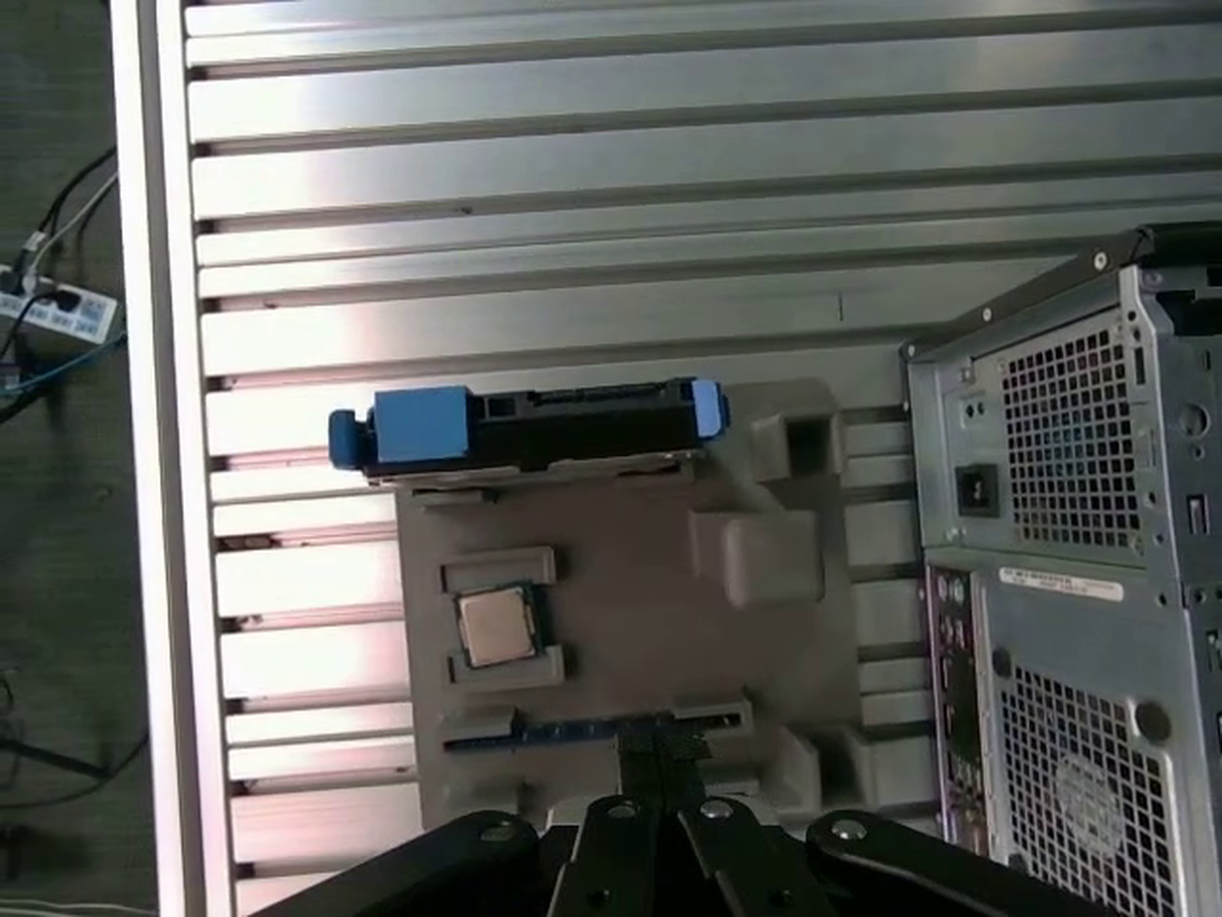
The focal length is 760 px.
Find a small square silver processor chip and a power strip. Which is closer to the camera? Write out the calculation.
Small square silver processor chip: at (499, 616), depth ≈ 35.4 cm
Power strip: at (86, 323), depth ≈ 119.4 cm
Depths: 35.4 < 119.4
Closer: small square silver processor chip
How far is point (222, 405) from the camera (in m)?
0.376
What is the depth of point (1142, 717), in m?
0.226
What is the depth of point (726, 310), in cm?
38.5
